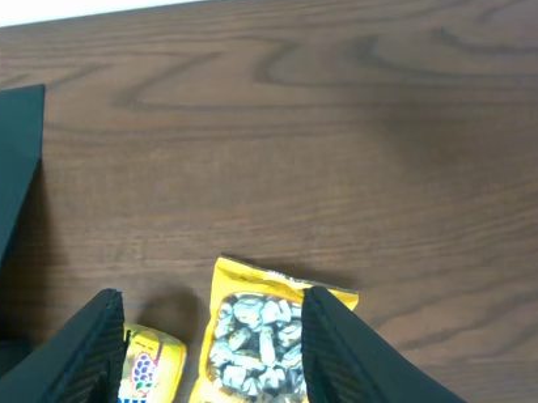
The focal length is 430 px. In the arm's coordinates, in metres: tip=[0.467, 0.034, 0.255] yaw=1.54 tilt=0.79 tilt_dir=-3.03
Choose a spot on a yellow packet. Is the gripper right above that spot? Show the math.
Yellow packet: pixel (250, 357)
Going straight down, the gripper lands at: (252, 321)
Error right in the image ≈ -0.002 m
Error up in the image ≈ -0.024 m
Image right, in the arm's axes = (cos(yaw), sin(yaw)) = (cos(1.54), sin(1.54)) = (0.031, 1.000)
Image up, in the arm's axes = (-sin(yaw), cos(yaw)) = (-1.000, 0.031)
Move = error right × image right + error up × image up = -0.002 × (0.031, 1.000) + (-0.024) × (-1.000, 0.031) = (0.024, -0.003) m
Target = tip + move = (0.467, 0.034) + (0.024, -0.003) = (0.491, 0.031) m
Length of the move = √(0.024² + (-0.003)²) = 0.024 m
Lined up (within 0.02 m)? 0.024 ≥ 0.02, so no
